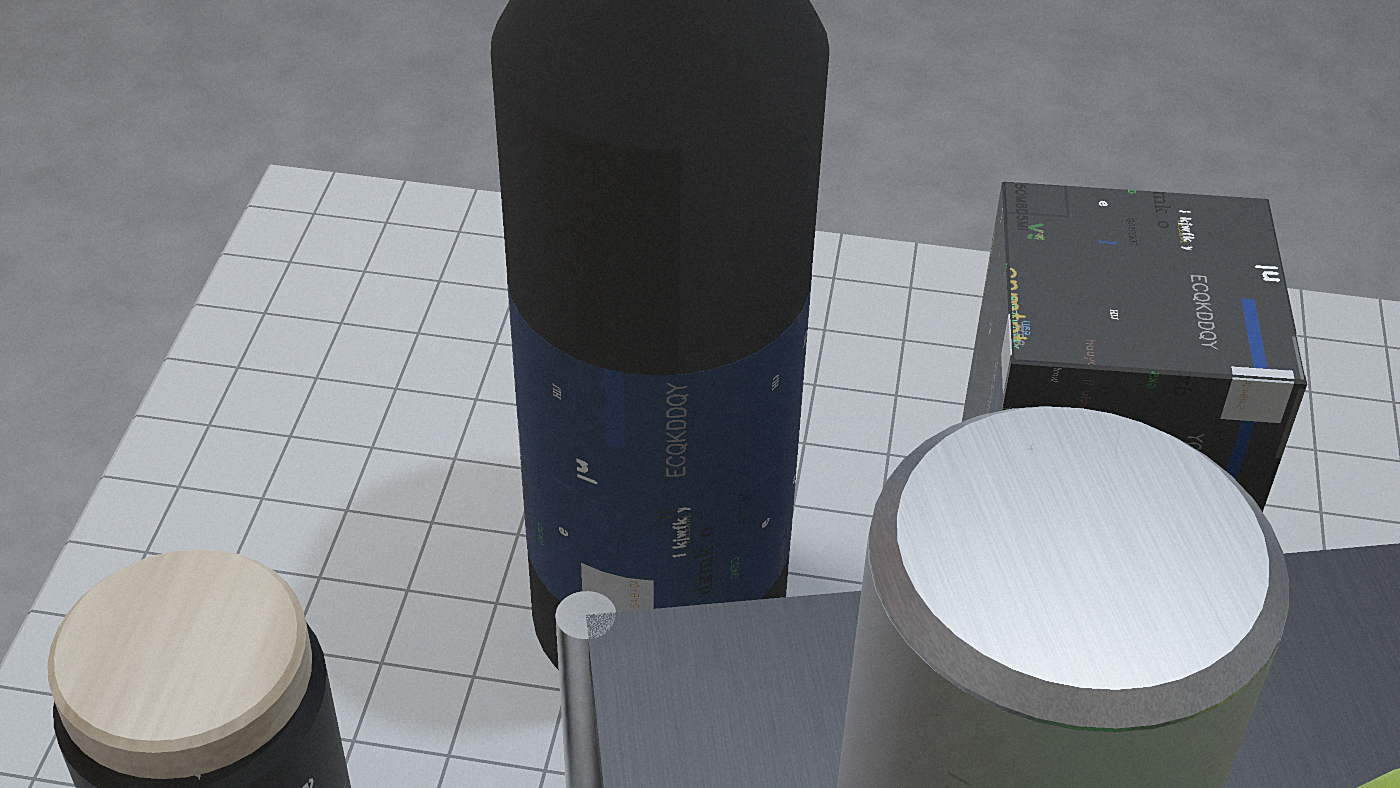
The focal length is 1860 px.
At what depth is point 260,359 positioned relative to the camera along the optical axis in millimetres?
731

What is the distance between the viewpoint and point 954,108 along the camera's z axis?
1.955 meters

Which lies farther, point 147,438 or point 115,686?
point 147,438

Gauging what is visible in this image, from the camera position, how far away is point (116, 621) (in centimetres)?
46.2

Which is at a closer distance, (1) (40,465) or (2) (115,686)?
(2) (115,686)

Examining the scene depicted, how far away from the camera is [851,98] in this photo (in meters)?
1.964

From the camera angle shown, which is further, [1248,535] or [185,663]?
[185,663]

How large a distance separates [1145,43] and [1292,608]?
1.700 metres

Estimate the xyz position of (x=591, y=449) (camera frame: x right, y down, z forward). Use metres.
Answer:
(-0.031, 0.016, 0.535)

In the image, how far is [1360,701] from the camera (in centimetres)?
42.1

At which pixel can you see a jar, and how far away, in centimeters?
[193,680], 45.0 centimeters

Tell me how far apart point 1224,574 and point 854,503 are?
39.7 centimetres

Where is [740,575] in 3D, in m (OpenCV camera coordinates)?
(0.013, 0.057, 0.582)

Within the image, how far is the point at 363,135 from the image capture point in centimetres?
190.4

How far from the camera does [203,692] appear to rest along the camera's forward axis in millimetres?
447

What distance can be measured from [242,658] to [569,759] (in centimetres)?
8.4

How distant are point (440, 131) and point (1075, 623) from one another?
5.545 ft

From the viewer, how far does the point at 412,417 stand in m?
0.711
